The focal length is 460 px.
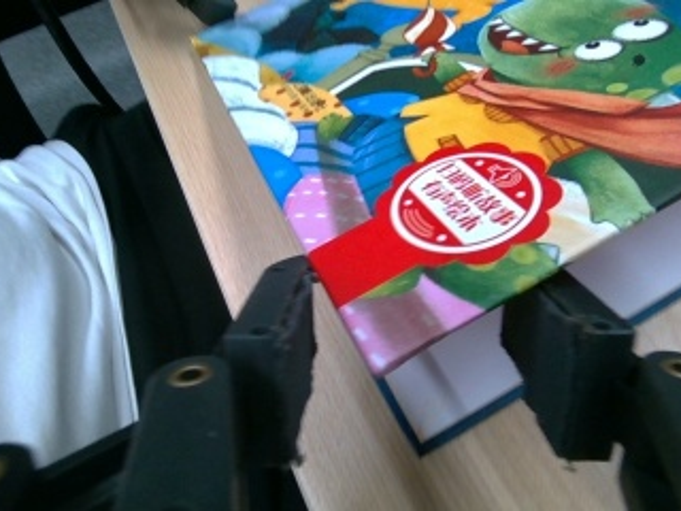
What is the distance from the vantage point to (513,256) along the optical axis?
8.1cm

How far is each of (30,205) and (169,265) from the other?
8.0 cm

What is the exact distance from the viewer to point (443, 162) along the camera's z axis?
10.0cm

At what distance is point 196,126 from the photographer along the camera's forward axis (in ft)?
0.70

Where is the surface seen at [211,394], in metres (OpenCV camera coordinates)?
(-0.017, 0.019, 0.064)

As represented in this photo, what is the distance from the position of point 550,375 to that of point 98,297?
22.0 centimetres

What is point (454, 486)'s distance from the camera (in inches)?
4.87

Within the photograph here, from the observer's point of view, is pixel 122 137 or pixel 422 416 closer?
pixel 422 416

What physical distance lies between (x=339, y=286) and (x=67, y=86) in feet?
4.49

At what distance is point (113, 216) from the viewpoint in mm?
269

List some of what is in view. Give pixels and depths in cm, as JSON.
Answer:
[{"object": "white sleeve", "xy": [18, 299], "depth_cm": 21.0}]

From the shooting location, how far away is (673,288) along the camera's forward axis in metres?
0.14

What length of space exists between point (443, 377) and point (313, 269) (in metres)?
0.07

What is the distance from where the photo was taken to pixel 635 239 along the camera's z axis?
0.478 feet

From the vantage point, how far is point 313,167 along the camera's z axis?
11.7 cm

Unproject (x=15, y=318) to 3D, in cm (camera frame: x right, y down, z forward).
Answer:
(-13.7, 2.7, 20.4)

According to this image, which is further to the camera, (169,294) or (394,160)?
(169,294)

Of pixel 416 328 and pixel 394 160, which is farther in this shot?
pixel 394 160
